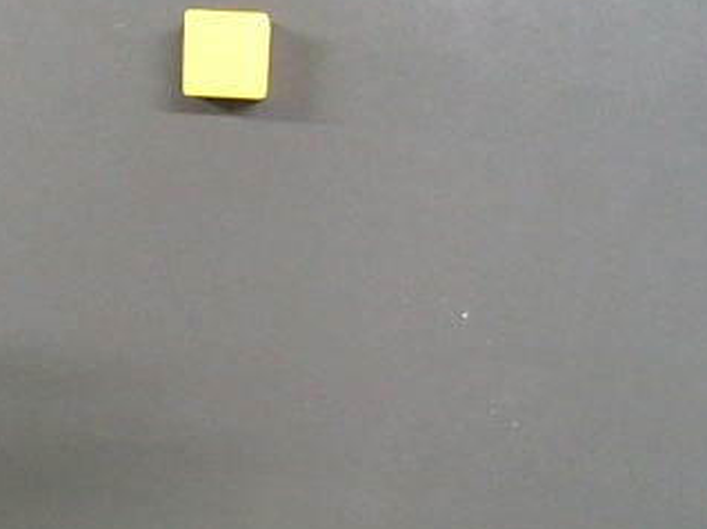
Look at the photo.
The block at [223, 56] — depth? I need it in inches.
Roughly 20.0 in.
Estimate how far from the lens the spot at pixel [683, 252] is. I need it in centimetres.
Somewhere near 60.2 cm.
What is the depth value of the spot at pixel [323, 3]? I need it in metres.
0.556 m.
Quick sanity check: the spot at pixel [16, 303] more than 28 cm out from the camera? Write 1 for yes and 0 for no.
1
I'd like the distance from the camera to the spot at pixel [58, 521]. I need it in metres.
It's 0.603 m away.
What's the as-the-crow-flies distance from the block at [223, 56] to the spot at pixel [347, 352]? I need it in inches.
Somewhere around 8.6 in.
